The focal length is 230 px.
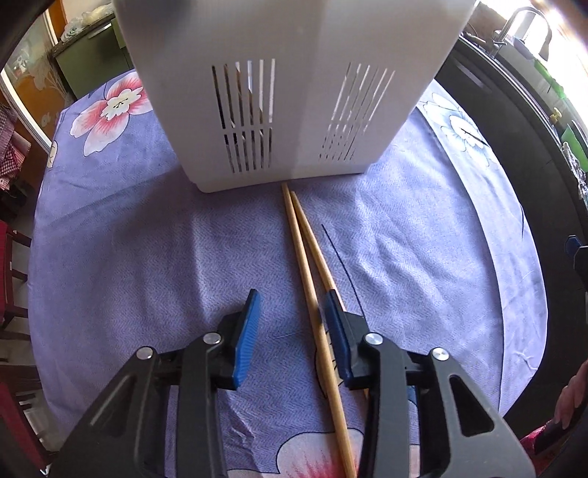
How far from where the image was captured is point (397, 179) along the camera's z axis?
16.7 cm

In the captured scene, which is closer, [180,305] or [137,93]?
[180,305]

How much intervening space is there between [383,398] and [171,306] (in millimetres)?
124

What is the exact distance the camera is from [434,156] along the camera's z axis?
185 millimetres

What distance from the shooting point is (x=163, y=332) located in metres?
0.116

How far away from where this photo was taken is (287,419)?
0.106 meters

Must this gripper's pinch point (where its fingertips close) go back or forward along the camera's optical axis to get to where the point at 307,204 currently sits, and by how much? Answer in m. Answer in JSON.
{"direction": "forward", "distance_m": 0.021}

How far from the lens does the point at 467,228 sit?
6.36 inches

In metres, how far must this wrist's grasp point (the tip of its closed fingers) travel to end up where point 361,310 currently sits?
0.045

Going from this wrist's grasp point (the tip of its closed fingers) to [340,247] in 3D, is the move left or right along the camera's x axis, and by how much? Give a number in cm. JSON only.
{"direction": "right", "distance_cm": 3.2}

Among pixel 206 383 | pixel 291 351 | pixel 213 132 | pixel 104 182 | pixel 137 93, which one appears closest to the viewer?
pixel 206 383

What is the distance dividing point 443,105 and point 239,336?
1.212 feet

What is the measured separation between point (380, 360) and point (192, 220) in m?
0.133

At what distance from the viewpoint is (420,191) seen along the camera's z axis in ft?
0.549

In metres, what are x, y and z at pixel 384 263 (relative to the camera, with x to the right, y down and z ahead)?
(0.063, 0.015, 0.144)

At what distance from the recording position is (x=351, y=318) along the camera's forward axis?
9.1 centimetres

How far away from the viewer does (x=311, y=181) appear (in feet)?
0.512

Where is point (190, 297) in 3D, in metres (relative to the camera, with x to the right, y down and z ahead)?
(-0.061, 0.034, 0.124)

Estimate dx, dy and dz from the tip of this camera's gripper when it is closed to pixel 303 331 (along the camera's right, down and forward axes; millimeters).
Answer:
(7, 18, -5)

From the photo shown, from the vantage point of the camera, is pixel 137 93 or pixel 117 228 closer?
pixel 117 228

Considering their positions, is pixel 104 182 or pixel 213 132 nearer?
pixel 213 132

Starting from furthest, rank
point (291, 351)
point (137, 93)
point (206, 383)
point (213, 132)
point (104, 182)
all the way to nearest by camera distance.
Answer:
1. point (137, 93)
2. point (104, 182)
3. point (291, 351)
4. point (213, 132)
5. point (206, 383)

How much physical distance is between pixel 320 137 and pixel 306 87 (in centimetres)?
3.6

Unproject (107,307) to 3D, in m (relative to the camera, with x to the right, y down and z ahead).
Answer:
(-0.129, 0.046, 0.114)

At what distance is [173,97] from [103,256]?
0.129 m

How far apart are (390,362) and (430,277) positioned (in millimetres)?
107

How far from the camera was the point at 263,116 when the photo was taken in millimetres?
91
